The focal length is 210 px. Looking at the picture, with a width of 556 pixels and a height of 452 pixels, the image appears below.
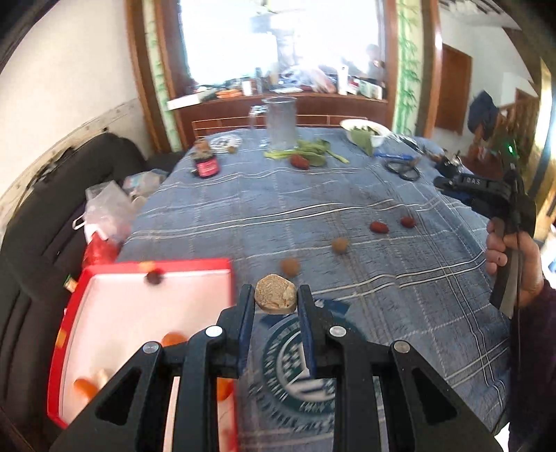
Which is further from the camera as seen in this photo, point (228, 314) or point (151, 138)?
point (151, 138)

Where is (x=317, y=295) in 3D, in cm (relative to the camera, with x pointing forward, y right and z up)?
(25.2, 5.0, -7.3)

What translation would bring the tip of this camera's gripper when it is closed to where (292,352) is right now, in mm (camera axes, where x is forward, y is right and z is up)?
(73, 17, -89)

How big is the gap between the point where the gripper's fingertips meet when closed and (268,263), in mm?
160

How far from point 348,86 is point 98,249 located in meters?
1.287

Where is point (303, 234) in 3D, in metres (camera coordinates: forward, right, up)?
(0.325, 0.043, 0.001)

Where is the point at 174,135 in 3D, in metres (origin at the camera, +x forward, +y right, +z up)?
(1.300, -0.725, 0.721)

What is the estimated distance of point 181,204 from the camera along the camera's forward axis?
1.312 ft

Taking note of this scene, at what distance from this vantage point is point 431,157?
50.7 centimetres

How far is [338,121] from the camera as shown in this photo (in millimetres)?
927

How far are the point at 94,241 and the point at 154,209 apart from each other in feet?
1.350

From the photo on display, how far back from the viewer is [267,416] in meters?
0.153

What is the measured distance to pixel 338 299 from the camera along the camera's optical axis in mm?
244

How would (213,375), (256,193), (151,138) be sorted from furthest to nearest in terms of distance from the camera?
(151,138)
(256,193)
(213,375)

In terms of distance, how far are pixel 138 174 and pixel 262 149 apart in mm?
717

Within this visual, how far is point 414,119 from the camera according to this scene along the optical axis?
3.066 feet

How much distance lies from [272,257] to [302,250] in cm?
4.4

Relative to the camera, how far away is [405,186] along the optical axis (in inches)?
15.86

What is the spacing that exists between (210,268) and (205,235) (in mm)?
83

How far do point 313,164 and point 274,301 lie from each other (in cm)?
42.0

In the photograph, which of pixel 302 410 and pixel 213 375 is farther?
pixel 302 410

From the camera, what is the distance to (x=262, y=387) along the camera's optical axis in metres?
0.177

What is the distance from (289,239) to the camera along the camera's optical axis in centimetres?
31.9

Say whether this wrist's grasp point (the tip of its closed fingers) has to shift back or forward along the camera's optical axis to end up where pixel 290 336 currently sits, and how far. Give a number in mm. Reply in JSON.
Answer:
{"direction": "forward", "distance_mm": 86}

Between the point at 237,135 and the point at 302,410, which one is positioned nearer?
the point at 302,410

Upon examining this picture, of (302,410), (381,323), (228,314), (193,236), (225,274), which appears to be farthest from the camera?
(193,236)

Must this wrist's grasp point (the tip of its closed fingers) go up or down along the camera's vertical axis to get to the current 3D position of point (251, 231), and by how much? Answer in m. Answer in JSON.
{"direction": "up", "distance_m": 0.041}
